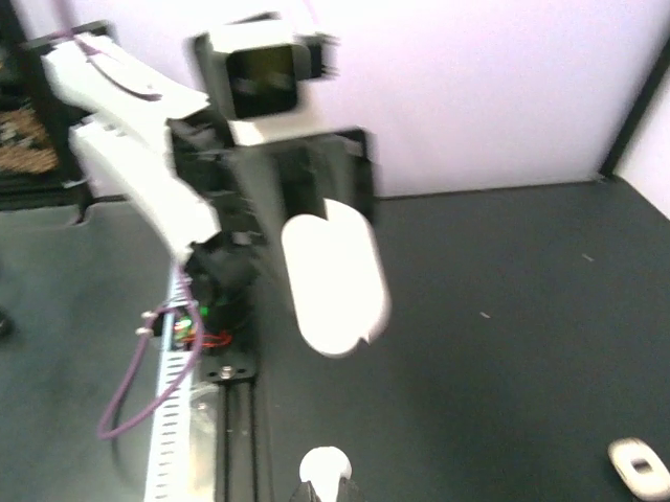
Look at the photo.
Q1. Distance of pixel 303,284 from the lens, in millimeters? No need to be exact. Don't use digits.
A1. two hundred six millimetres

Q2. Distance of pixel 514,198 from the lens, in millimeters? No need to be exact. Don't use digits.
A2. eight hundred thirty millimetres

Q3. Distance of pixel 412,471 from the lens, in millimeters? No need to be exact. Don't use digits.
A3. four hundred seventy-nine millimetres

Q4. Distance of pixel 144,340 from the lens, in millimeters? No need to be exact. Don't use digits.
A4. five hundred seventy-six millimetres

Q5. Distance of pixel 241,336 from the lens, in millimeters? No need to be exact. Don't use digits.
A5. five hundred eighty-one millimetres

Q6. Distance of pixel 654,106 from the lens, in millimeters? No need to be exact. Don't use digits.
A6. eight hundred thirty millimetres

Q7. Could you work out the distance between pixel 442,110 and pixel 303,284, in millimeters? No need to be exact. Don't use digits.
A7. six hundred seventy-two millimetres

